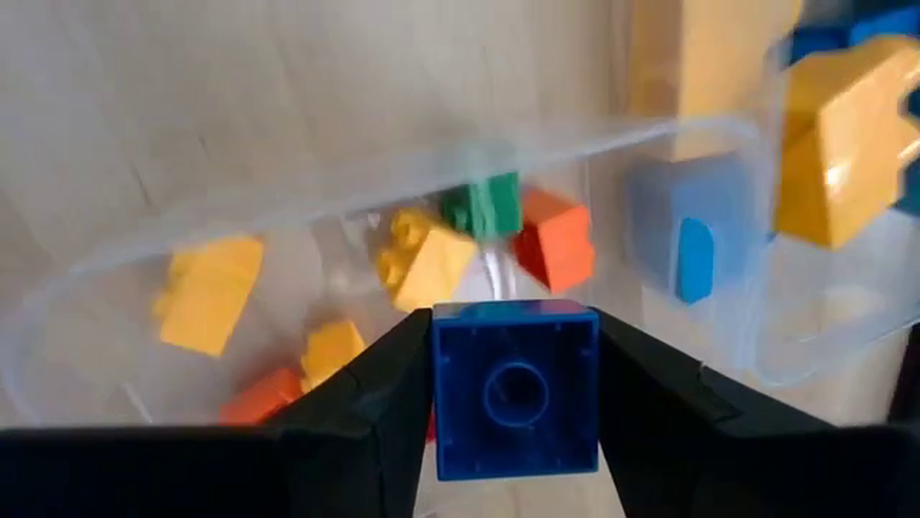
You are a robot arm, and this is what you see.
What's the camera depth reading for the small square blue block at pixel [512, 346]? Around 9.0 centimetres
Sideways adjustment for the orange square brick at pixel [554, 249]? Right by 2.7 centimetres
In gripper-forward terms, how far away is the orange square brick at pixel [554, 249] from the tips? Around 7.6 centimetres
